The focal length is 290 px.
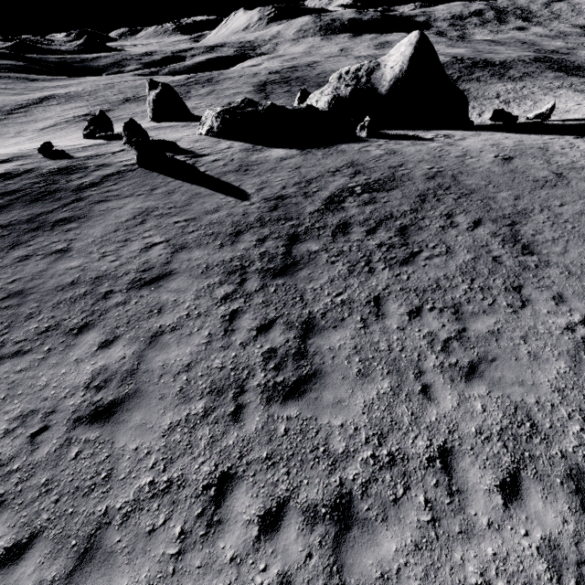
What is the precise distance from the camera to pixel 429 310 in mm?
8086

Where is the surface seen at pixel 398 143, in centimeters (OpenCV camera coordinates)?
(681, -956, 1870)

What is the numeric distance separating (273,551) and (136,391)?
427cm

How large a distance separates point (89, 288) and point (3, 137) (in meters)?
53.0

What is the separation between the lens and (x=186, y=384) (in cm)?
676

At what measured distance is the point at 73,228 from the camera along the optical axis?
38.1 feet

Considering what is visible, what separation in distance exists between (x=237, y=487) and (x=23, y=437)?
15.3ft

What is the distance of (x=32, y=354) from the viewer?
7.48 m

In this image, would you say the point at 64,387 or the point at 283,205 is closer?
the point at 64,387

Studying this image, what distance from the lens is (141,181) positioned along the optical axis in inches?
572

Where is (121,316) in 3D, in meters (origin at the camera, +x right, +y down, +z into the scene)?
(-4.86, 0.69, 8.30)

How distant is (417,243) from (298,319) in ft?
17.8

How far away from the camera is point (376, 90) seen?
80.9ft

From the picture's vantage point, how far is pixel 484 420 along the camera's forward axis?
19.3 ft

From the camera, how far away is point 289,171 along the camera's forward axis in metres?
15.2

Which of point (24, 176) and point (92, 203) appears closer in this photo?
point (92, 203)

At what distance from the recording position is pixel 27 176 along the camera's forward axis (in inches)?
597

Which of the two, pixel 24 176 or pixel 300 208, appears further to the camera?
pixel 24 176

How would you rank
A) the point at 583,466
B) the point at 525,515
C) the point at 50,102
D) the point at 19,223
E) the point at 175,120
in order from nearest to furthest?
the point at 525,515, the point at 583,466, the point at 19,223, the point at 175,120, the point at 50,102

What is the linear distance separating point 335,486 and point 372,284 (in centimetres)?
550

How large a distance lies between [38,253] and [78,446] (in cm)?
800

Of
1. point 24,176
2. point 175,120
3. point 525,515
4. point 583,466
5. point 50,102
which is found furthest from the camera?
point 50,102

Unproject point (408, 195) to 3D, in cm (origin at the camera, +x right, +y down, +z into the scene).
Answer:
(511, -431, 1294)
